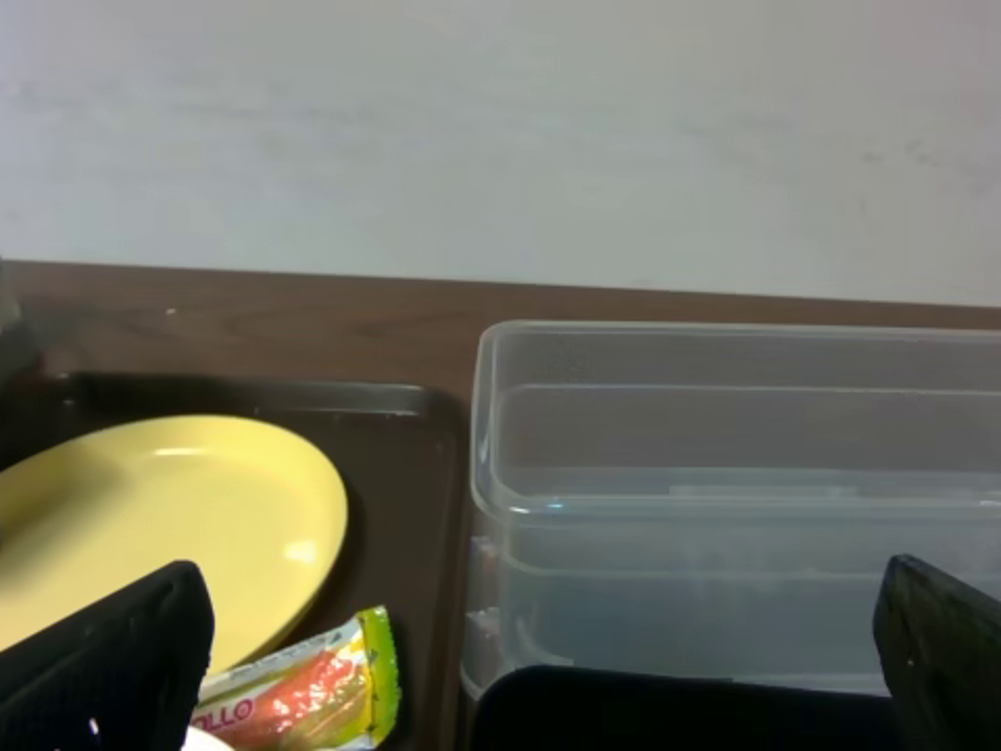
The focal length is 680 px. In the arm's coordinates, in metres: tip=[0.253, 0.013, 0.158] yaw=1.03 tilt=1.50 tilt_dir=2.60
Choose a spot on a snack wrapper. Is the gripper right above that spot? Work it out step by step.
Snack wrapper: at (307, 699)
Going straight down, the gripper lands: below the image
Offset right in the image ≈ -0.080 m
Offset up in the image ≈ 0.093 m
Image right, in the arm's axes = (cos(yaw), sin(yaw)) = (cos(1.03), sin(1.03)) = (0.515, 0.857)
Image up, in the arm's axes = (-sin(yaw), cos(yaw)) = (-0.857, 0.515)
Move = offset right × image right + offset up × image up = -0.080 × (0.515, 0.857) + 0.093 × (-0.857, 0.515) = (-0.121, -0.021) m
Target = tip + move = (0.253, 0.013) + (-0.121, -0.021) = (0.132, -0.008) m
Distance to move = √((-0.121)² + (-0.021)²) = 0.123 m
Lined up (within 0.02 m)? 0.123 ≥ 0.02, so no
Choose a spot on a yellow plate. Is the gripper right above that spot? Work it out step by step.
Yellow plate: at (213, 491)
Going straight down, the gripper lands: below the image
Offset right in the image ≈ -0.166 m
Offset up in the image ≈ 0.214 m
Image right, in the arm's axes = (cos(yaw), sin(yaw)) = (cos(1.03), sin(1.03)) = (0.515, 0.857)
Image up, in the arm's axes = (-sin(yaw), cos(yaw)) = (-0.857, 0.515)
Move = offset right × image right + offset up × image up = -0.166 × (0.515, 0.857) + 0.214 × (-0.857, 0.515) = (-0.269, -0.032) m
Target = tip + move = (0.253, 0.013) + (-0.269, -0.032) = (-0.016, -0.019) m
Distance to move = √((-0.269)² + (-0.032)²) = 0.271 m
Lined up (within 0.02 m)? 0.271 ≥ 0.02, so no
